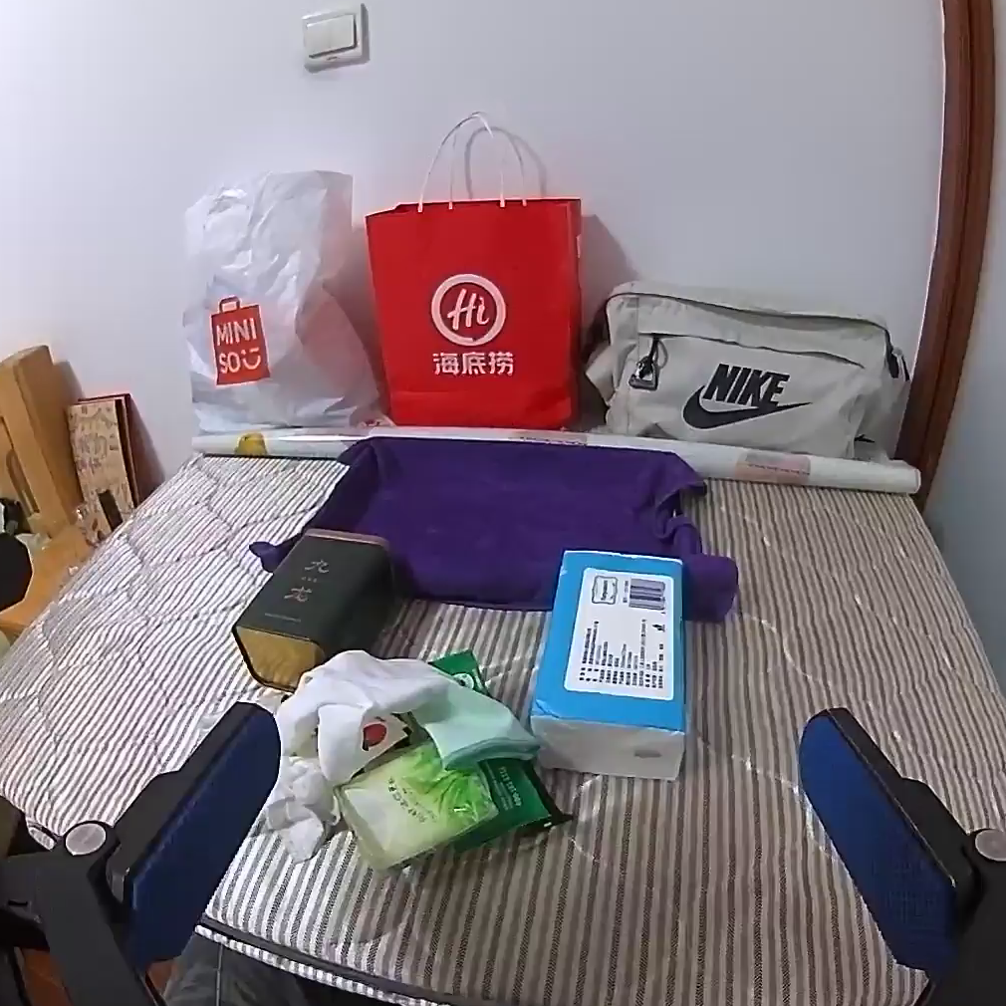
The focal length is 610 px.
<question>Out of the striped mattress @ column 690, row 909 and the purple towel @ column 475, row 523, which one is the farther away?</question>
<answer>The purple towel.</answer>
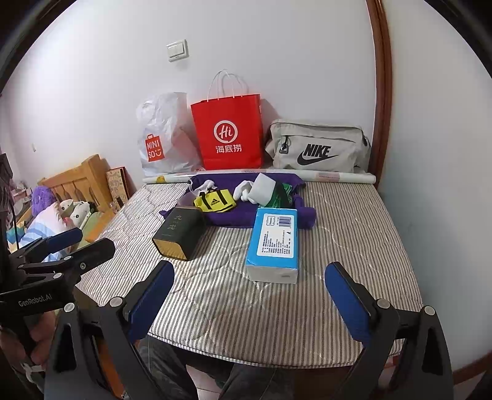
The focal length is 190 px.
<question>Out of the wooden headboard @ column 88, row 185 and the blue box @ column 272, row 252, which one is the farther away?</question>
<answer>The wooden headboard.</answer>
